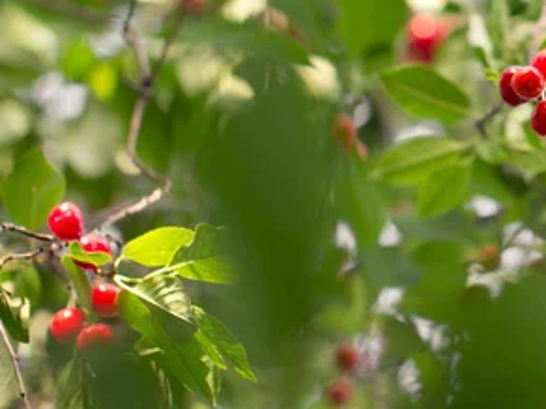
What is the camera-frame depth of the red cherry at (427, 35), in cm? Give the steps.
Opposite edges: (427, 13), (427, 64)
Actual size across the line of sight ~ 3.6 cm
Size in the image = 64 - 13 = 51 px
Focal length ~ 2910 px
Depth = focal length * actual size / size in the image = 2910 * 3.6 / 51 = 205.4 cm
